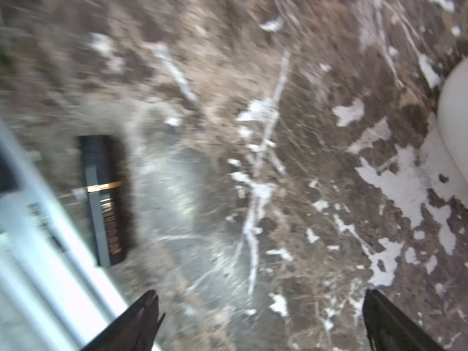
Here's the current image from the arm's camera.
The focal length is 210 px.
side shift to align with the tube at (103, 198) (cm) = 10.5 to the left
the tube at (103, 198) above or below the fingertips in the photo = above
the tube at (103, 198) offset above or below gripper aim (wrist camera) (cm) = 0.3 up
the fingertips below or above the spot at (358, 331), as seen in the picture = above
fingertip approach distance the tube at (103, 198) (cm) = 5.4
